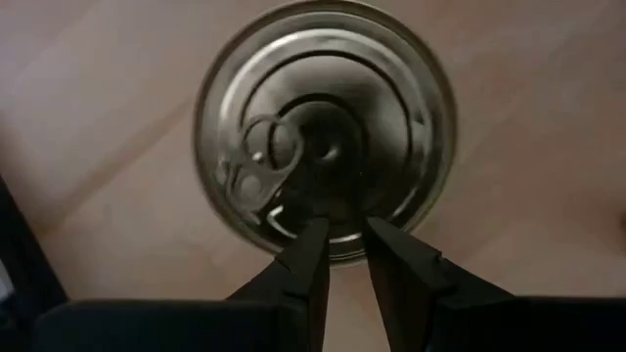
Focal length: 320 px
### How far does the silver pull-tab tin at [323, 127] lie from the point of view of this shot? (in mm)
roughly 156 mm

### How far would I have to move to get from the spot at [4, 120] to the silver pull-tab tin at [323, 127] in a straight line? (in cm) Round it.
roughly 20 cm

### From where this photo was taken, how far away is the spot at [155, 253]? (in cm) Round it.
roughly 17 cm

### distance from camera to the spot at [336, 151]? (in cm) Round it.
roughly 15 cm

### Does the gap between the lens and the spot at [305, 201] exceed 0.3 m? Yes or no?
no

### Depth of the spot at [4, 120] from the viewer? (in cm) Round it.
roughly 19 cm

